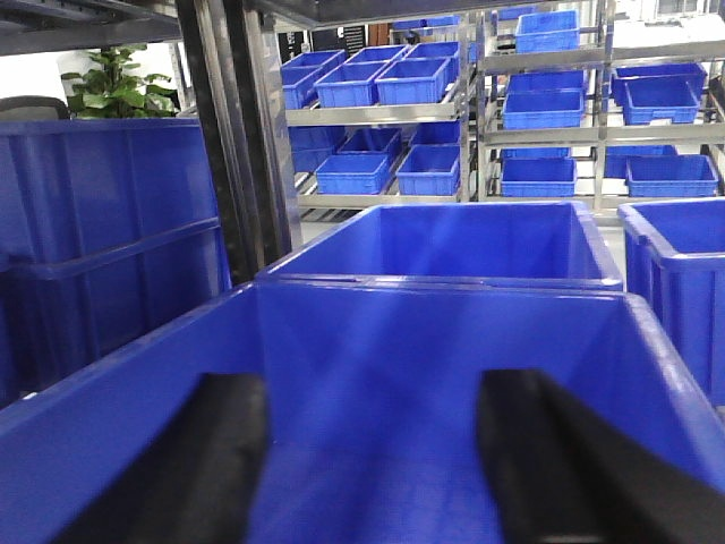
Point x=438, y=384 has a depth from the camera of 49.8 centimeters.
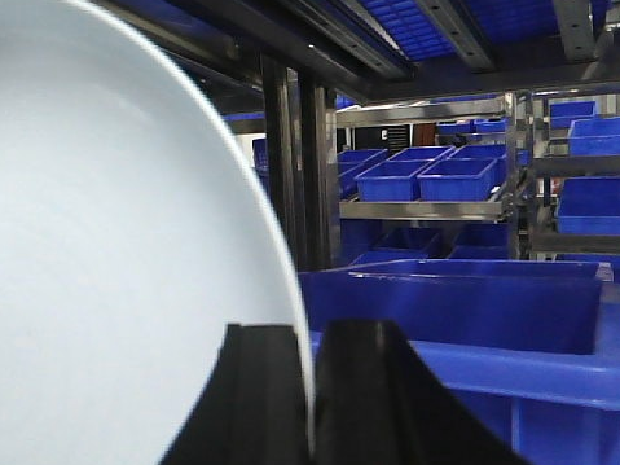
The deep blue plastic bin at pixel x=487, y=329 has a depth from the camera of 68.3 centimeters.
